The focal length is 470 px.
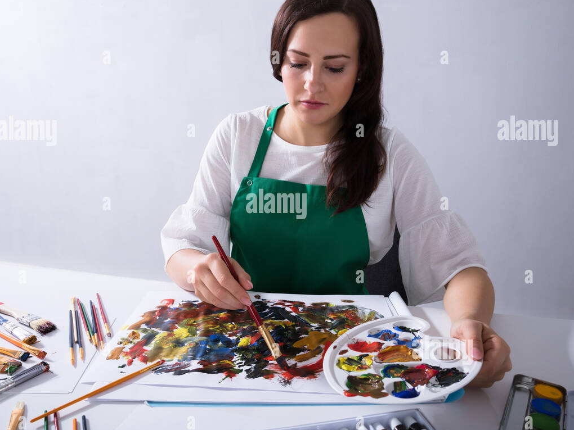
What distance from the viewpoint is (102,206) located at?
2.61 m

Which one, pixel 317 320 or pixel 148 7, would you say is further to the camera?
pixel 148 7

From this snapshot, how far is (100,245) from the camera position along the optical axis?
267cm

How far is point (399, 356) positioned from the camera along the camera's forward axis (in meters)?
0.65

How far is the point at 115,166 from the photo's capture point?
2534mm

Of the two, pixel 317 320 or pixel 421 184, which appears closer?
pixel 317 320

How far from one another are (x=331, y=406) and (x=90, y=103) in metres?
2.36

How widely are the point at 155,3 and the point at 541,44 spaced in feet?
5.76

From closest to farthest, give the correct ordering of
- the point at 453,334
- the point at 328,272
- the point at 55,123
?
the point at 453,334, the point at 328,272, the point at 55,123

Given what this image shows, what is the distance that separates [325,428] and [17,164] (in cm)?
273

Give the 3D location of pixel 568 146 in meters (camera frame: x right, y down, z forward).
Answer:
(1.19, -0.29, 2.01)

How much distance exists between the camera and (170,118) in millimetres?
2423

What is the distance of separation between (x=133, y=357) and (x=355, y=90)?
776 millimetres

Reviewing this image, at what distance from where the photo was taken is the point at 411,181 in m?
1.09

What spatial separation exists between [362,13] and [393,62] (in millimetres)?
1156

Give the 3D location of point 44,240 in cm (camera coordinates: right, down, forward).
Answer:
(-144, 15, 274)

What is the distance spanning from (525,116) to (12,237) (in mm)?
2824

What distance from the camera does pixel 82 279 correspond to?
956 millimetres

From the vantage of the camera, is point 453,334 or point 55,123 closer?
point 453,334

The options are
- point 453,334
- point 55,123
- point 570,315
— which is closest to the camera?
point 453,334

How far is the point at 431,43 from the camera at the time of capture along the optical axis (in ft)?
6.74

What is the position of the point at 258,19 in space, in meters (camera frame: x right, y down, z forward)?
(-0.14, -0.92, 2.24)

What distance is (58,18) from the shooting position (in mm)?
2448
